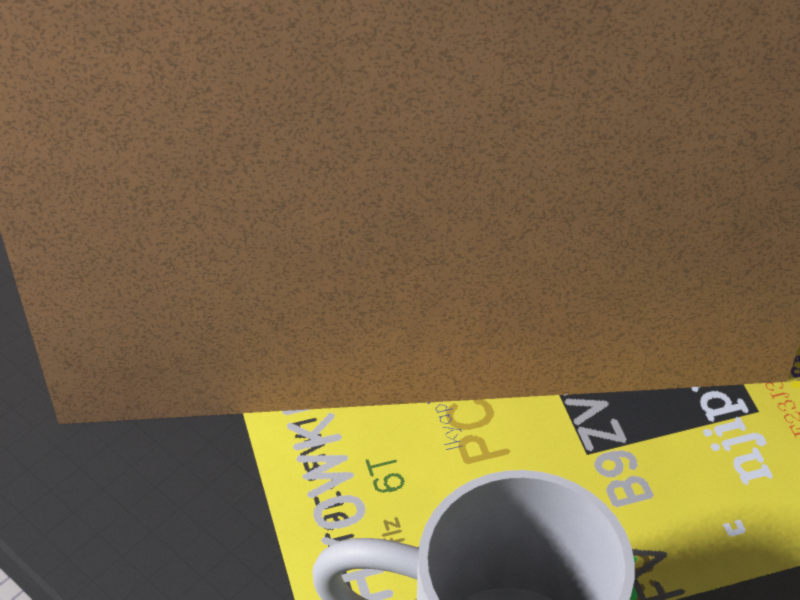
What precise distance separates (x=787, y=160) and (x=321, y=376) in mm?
197

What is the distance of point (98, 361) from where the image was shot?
1.795 feet

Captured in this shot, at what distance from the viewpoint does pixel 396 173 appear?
0.483m

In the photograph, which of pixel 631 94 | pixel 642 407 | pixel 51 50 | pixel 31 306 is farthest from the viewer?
pixel 642 407

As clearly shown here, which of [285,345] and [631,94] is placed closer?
[631,94]

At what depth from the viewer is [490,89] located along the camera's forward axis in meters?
0.458

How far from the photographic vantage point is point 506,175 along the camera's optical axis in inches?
19.21

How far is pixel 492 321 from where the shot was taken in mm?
547

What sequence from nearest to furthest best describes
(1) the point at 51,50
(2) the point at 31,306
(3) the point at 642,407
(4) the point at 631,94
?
1. (1) the point at 51,50
2. (4) the point at 631,94
3. (2) the point at 31,306
4. (3) the point at 642,407

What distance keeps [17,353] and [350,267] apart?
6.65 inches

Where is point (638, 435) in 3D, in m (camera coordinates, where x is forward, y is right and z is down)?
(0.572, 0.096, 0.055)

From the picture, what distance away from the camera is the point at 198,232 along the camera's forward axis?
0.498 meters

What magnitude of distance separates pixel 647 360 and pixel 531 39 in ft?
0.579

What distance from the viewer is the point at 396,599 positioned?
52.3 centimetres

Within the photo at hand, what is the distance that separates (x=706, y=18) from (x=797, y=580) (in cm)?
21.8

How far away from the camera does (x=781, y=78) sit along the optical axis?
464mm

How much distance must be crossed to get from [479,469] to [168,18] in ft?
0.742

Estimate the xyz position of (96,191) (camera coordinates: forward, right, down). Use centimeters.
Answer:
(47.9, -10.2, -3.7)

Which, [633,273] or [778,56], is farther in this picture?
[633,273]

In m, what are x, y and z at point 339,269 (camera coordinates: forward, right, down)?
(0.518, -0.022, -0.011)

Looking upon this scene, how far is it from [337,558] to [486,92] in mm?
159

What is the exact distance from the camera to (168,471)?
1.839 feet
